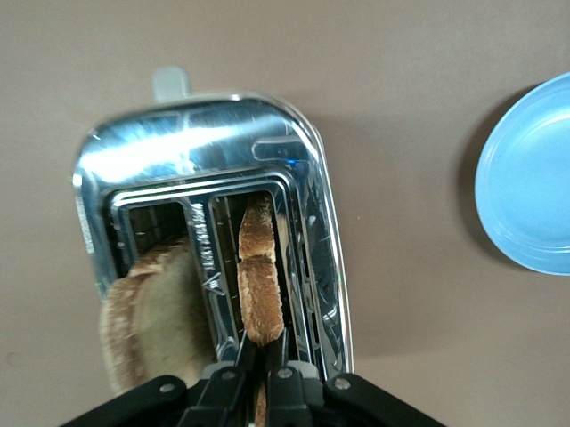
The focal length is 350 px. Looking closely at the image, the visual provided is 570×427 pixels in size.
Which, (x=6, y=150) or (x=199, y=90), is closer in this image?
(x=199, y=90)

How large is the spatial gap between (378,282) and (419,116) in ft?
0.604

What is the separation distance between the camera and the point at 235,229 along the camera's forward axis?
0.717 ft

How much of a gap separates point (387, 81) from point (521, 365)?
360mm

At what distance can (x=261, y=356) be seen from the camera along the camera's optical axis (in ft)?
0.465

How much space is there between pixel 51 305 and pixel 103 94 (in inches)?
10.73

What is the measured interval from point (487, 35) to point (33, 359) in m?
0.656

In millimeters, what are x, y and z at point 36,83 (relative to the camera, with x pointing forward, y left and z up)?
(372, 274, 146)

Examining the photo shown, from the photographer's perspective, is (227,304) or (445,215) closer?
(227,304)

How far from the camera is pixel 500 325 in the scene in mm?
392

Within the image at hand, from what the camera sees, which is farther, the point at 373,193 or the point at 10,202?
the point at 10,202

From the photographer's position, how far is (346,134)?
1.176 ft

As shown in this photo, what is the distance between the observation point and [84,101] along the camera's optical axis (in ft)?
1.223

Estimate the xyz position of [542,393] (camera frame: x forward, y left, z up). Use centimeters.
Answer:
(40.7, -30.3, -21.0)

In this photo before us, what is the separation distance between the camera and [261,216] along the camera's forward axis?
0.606ft

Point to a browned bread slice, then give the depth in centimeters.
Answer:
(261, 277), 15.4 centimeters

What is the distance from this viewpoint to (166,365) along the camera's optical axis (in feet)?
0.638

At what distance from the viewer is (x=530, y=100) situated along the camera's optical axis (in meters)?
0.321
